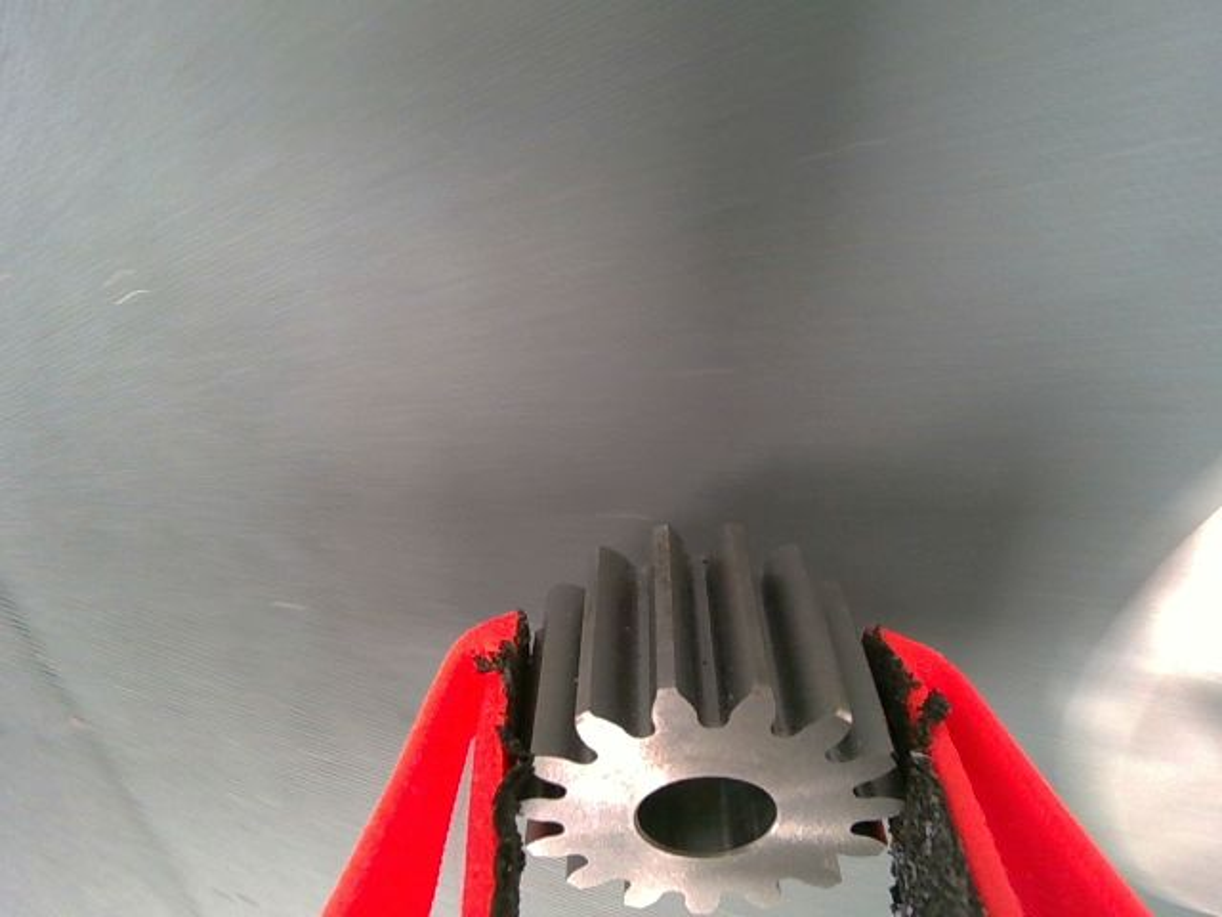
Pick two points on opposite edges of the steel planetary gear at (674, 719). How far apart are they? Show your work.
Actual size: about 3.6 cm
Endpoints: (533, 719), (883, 719)
Size in the image = 883 - 533 = 350 px
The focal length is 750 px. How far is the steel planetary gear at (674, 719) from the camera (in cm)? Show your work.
Depth = focal length * actual size / size in the image = 750 * 3.6 / 350 = 7.7 cm
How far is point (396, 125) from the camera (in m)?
0.079
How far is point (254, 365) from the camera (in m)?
0.093
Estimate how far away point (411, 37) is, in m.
0.075
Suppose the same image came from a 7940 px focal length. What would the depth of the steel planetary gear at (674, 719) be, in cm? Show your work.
Depth = focal length * actual size / size in the image = 7940 * 3.6 / 350 = 81.7 cm
